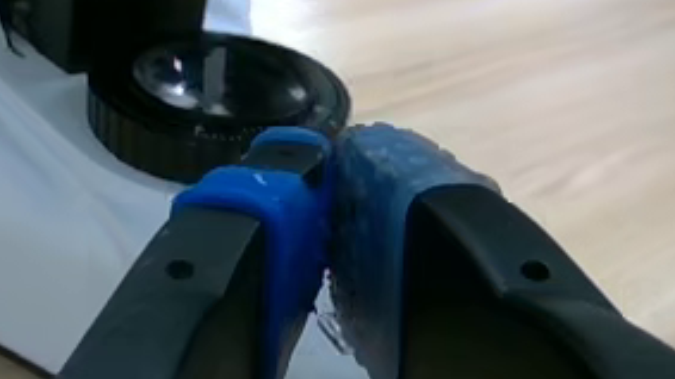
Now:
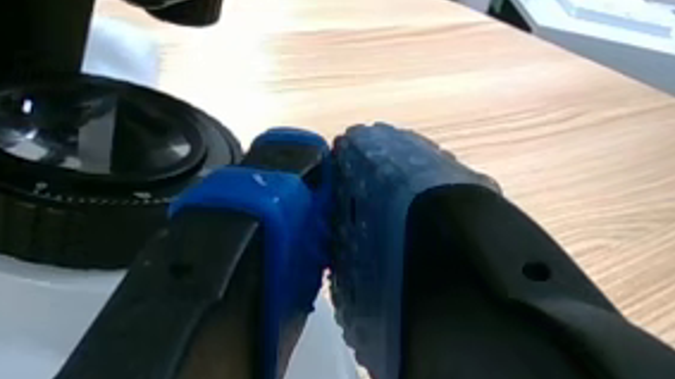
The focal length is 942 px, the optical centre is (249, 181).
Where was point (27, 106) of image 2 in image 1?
[177, 64]
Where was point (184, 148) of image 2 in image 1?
[299, 92]
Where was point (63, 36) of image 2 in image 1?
[188, 1]
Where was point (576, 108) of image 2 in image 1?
[635, 14]
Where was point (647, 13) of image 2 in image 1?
out of view
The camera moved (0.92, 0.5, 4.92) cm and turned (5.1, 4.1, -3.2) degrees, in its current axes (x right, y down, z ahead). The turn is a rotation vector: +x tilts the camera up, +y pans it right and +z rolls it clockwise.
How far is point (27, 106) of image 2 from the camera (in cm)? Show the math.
Same point in image 1: (177, 64)
Lens distortion: small
With the camera's turn undone = (177, 64) rotated by (-5.1, -4.1, 3.2) degrees = (114, 142)
Parallax in x = 114 − 27 = 87 px
Pixels from centre = 114 − 249 = -135 px
Depth = (focal length × move right − pixels from centre × move ahead) / parallax = (942 × 0.92 − (-135) × 4.92) / 87 = (866.64 − (-664.2)) / 87 = 1530.84 / 87 = 17.6 cm
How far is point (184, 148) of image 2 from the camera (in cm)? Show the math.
Same point in image 1: (299, 92)
Lens distortion: small
With the camera's turn undone = (299, 92) rotated by (-5.1, -4.1, 3.2) degrees = (234, 177)
Parallax in x = 234 − 184 = 50 px
Pixels from centre = 234 − 249 = -15 px
Depth = (focal length × move right − pixels from centre × move ahead) / parallax = (942 × 0.92 − (-15) × 4.92) / 50 = (866.64 − (-73.8)) / 50 = 940.44 / 50 = 18.8 cm
